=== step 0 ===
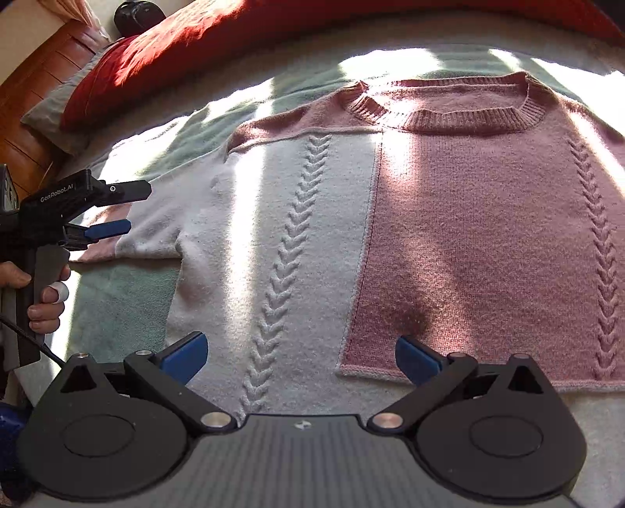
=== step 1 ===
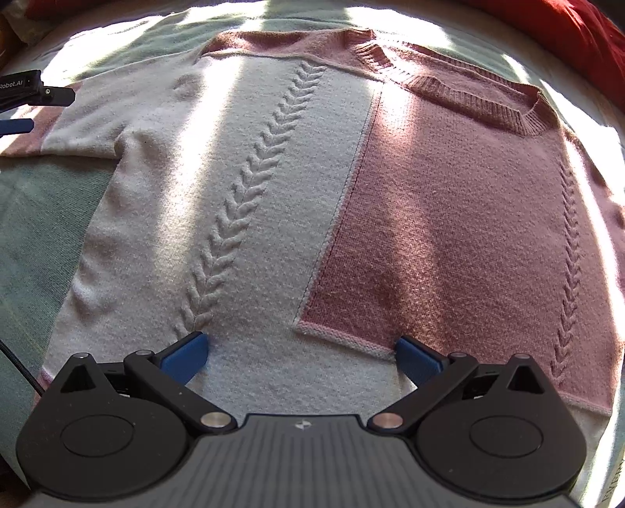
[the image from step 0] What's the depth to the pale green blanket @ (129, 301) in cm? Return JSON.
{"result_cm": 28}
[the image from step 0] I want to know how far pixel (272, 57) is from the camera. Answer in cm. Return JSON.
{"result_cm": 42}
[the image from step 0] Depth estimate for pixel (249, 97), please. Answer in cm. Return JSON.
{"result_cm": 38}
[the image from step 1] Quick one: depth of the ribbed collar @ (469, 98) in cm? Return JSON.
{"result_cm": 18}
